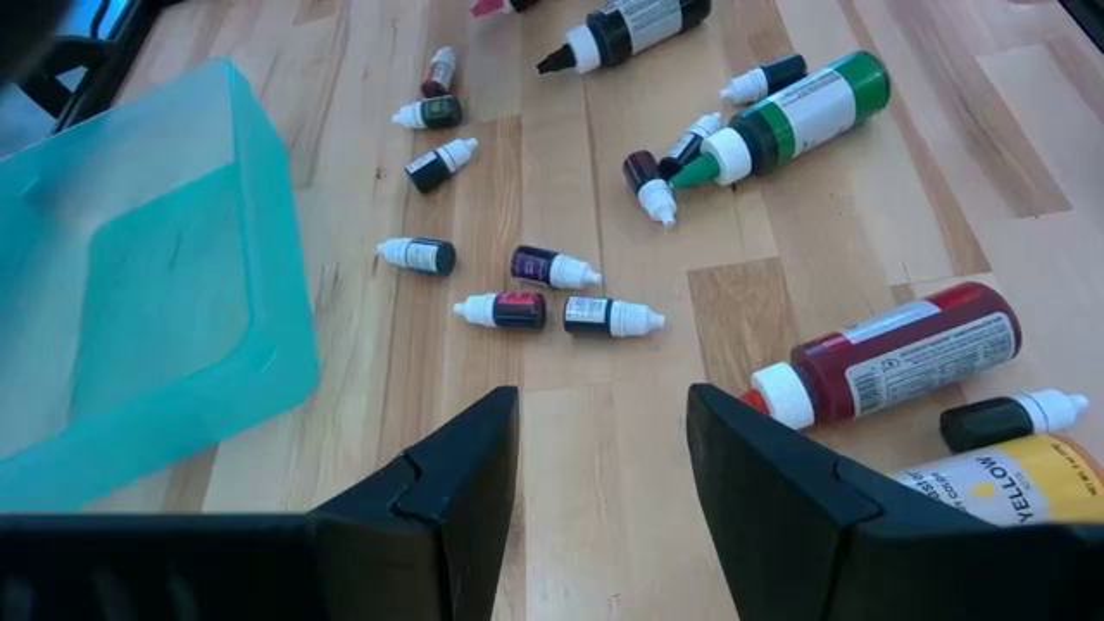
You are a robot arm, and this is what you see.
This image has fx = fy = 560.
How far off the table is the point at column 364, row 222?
Relative to the table, the height of the point at column 364, row 222 is 0.0 centimeters.
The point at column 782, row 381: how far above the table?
The point at column 782, row 381 is 2.7 centimeters above the table.
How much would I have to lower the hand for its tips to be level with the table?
The fingertips are 14.6 centimeters off the table.
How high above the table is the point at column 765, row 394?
Measured up from the table, the point at column 765, row 394 is at 2.4 centimeters.
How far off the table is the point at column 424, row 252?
The point at column 424, row 252 is 1.8 centimeters above the table.
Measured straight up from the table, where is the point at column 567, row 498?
The point at column 567, row 498 is 0.0 centimeters above the table.
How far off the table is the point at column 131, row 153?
The point at column 131, row 153 is 3.8 centimeters above the table.
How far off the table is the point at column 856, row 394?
The point at column 856, row 394 is 2.7 centimeters above the table.
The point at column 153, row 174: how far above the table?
Relative to the table, the height of the point at column 153, row 174 is 1.8 centimeters.
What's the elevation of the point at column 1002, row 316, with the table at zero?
Measured up from the table, the point at column 1002, row 316 is at 3.3 centimeters.
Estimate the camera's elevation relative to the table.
The lens's height over the table is 25.0 centimeters.
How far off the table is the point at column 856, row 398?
The point at column 856, row 398 is 2.6 centimeters above the table.
